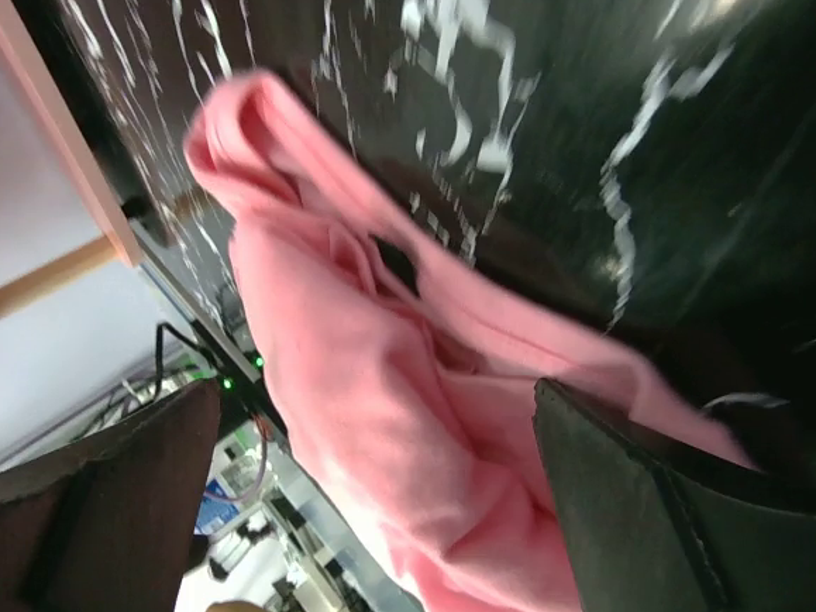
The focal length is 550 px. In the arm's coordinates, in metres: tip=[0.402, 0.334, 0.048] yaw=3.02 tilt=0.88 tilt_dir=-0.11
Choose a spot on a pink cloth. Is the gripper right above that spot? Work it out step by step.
Pink cloth: at (405, 392)
Where the gripper would land: (385, 377)
Gap right in the picture ≈ 0.006 m
Gap up in the picture ≈ -0.002 m
Picture right, in the arm's axes = (cos(yaw), sin(yaw)) = (cos(3.02), sin(3.02)) = (-0.993, 0.121)
Picture up, in the arm's axes = (-sin(yaw), cos(yaw)) = (-0.121, -0.993)
Move = gap right × picture right + gap up × picture up = 0.006 × (-0.993, 0.121) + (-0.002) × (-0.121, -0.993) = (-0.006, 0.003) m
New position = tip + move = (0.402, 0.334) + (-0.006, 0.003) = (0.396, 0.337) m
Distance to move = √((-0.006)² + 0.003²) = 0.007 m
Lined up (within 0.02 m)? 0.007 < 0.02, so yes
